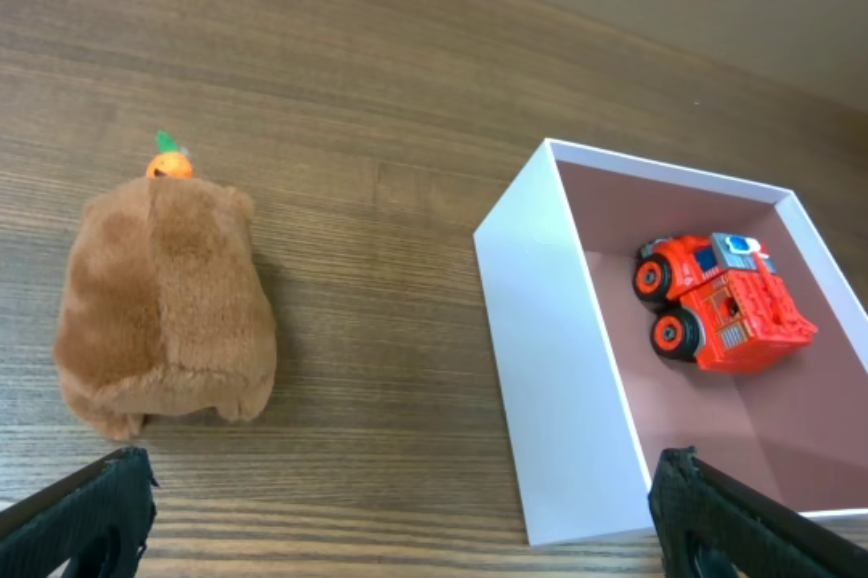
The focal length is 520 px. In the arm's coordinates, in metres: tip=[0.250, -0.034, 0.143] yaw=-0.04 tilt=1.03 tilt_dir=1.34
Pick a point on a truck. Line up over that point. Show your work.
Truck: at (730, 323)
Where the gripper would land: (287, 547)
Error right in the image ≈ 0.233 m
Error up in the image ≈ 0.121 m
Image right, in the arm's axes = (cos(yaw), sin(yaw)) = (cos(-0.04), sin(-0.04)) = (0.999, -0.040)
Image up, in the arm's axes = (-sin(yaw), cos(yaw)) = (0.040, 0.999)
Move = error right × image right + error up × image up = 0.233 × (0.999, -0.040) + 0.121 × (0.040, 0.999) = (0.238, 0.112) m
New position = tip + move = (0.250, -0.034) + (0.238, 0.112) = (0.488, 0.078) m
Distance to move = √(0.238² + 0.112²) = 0.263 m
Lined up before the move (within 0.02 m)? 0.263 ≥ 0.02, so no
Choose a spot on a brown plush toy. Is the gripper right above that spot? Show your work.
Brown plush toy: at (166, 336)
Where the gripper would land: (287, 547)
Error right in the image ≈ -0.058 m
Error up in the image ≈ 0.057 m
Image right, in the arm's axes = (cos(yaw), sin(yaw)) = (cos(-0.04), sin(-0.04)) = (0.999, -0.040)
Image up, in the arm's axes = (-sin(yaw), cos(yaw)) = (0.040, 0.999)
Move = error right × image right + error up × image up = -0.058 × (0.999, -0.040) + 0.057 × (0.040, 0.999) = (-0.056, 0.059) m
New position = tip + move = (0.250, -0.034) + (-0.056, 0.059) = (0.194, 0.025) m
Distance to move = √((-0.056)² + 0.059²) = 0.081 m
Lined up (within 0.02 m)? 0.081 ≥ 0.02, so no
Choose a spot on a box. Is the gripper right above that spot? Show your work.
Box: at (806, 426)
Where the gripper would land: (287, 547)
Error right in the image ≈ 0.289 m
Error up in the image ≈ 0.072 m
Image right, in the arm's axes = (cos(yaw), sin(yaw)) = (cos(-0.04), sin(-0.04)) = (0.999, -0.040)
Image up, in the arm's axes = (-sin(yaw), cos(yaw)) = (0.040, 0.999)
Move = error right × image right + error up × image up = 0.289 × (0.999, -0.040) + 0.072 × (0.040, 0.999) = (0.292, 0.060) m
New position = tip + move = (0.250, -0.034) + (0.292, 0.060) = (0.542, 0.026) m
Distance to move = √(0.292² + 0.060²) = 0.298 m
Lined up (within 0.02 m)? 0.298 ≥ 0.02, so no
